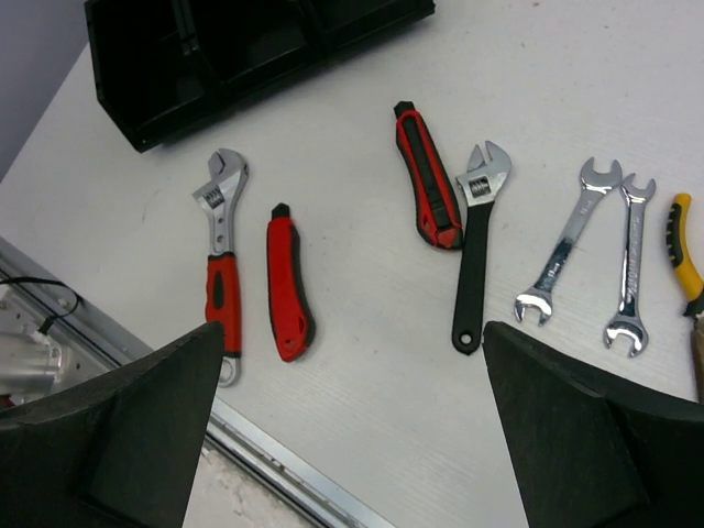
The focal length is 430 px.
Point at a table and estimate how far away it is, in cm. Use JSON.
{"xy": [374, 407], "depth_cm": 37.4}
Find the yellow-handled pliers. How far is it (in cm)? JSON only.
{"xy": [682, 253], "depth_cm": 32.2}
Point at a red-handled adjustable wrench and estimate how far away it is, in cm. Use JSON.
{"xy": [220, 264], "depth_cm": 43.8}
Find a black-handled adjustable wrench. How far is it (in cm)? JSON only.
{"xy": [475, 253], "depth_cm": 37.4}
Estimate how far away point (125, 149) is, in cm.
53.7
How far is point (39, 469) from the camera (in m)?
0.06
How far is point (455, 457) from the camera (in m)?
0.35
